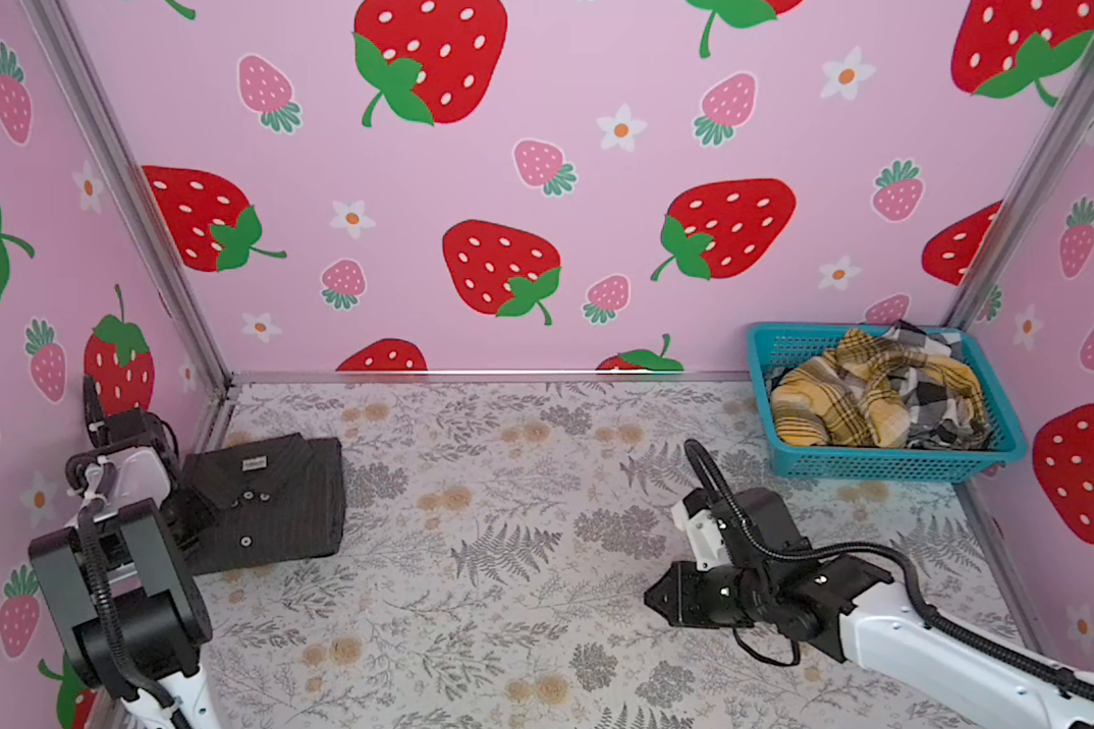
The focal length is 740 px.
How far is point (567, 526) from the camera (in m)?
1.056
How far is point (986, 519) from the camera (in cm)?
111.7
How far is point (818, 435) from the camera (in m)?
1.037
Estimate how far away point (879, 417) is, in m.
1.050
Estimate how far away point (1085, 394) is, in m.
0.914
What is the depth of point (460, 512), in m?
1.069
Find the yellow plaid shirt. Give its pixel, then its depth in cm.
(843, 397), 105.6 cm
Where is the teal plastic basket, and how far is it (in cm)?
(799, 462), 105.5 cm
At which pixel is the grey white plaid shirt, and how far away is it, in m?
(937, 417), 1.015 m
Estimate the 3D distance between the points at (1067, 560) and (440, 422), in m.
0.879
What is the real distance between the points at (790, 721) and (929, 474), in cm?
43.5
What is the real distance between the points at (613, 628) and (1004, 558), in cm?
59.7
